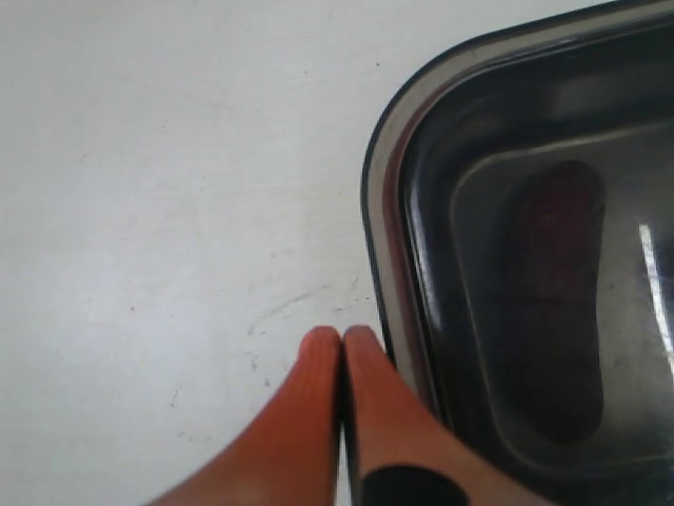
The distance between the camera and the surface at (245, 224) comes out to 21.8 centimetres.
Of the surface at (99, 386) and the surface at (579, 487), the more remote from the camera is the surface at (99, 386).
The camera sees the small dark red curved sausage at (552, 315) at a depth of 19.1 centimetres.
The distance between the camera and the surface at (204, 281) comes out to 21.8 centimetres.
Comparing the surface at (479, 467) and the surface at (156, 216), the smaller distance from the camera belongs to the surface at (479, 467).
From the viewpoint of this photo, the surface at (215, 230) is 22.0 centimetres away.
